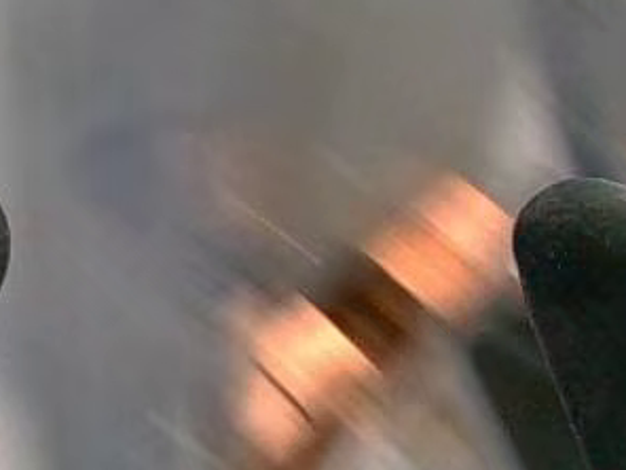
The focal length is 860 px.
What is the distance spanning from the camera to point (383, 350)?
0.903 metres

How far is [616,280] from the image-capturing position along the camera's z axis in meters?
0.085

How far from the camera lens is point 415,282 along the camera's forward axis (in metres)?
0.915

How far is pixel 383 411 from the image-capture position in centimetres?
92.6

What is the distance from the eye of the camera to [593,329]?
3.47 inches

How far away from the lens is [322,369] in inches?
32.91

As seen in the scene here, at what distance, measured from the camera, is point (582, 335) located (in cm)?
9.0
